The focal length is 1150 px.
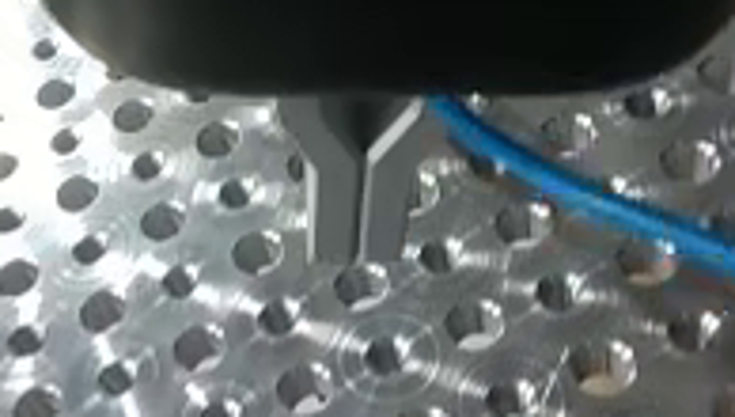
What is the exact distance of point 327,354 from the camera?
182 millimetres

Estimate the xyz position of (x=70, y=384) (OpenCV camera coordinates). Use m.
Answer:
(-0.049, 0.029, 0.187)

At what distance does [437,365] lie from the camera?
0.178 metres

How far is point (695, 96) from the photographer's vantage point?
199 mm

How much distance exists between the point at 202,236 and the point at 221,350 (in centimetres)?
2.4

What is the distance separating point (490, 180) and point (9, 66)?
106 millimetres

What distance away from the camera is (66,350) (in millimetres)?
191

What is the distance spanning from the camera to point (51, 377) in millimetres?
188

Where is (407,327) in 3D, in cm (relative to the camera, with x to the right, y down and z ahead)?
(0.6, 1.9, 18.3)

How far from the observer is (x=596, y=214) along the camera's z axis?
18.8 cm

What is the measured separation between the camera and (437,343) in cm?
18.0

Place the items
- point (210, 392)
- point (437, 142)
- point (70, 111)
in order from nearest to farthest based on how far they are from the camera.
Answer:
point (210, 392) → point (437, 142) → point (70, 111)

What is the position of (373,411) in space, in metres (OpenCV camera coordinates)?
(0.001, 0.031, 0.175)

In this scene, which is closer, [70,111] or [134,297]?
[134,297]

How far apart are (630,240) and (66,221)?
99 mm

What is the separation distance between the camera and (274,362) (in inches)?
7.20

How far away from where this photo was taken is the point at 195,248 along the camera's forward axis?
199mm

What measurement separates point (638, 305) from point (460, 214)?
0.107ft

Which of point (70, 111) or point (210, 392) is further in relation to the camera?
point (70, 111)

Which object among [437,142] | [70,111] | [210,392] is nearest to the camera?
[210,392]

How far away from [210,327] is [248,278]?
0.036 ft

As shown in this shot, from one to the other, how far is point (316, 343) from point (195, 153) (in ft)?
0.160
